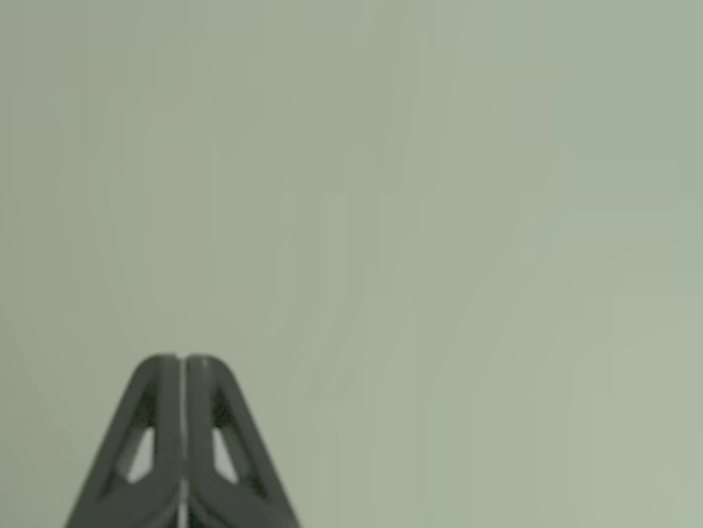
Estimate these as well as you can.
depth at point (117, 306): 68.0 centimeters.
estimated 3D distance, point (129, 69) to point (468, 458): 47.6 centimeters.
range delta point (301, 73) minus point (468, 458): -18.4 centimeters.
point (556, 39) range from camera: 60.2 centimeters.
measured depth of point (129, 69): 58.7 centimeters.
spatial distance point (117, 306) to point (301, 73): 25.3 centimeters.
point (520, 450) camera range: 78.4 centimeters.
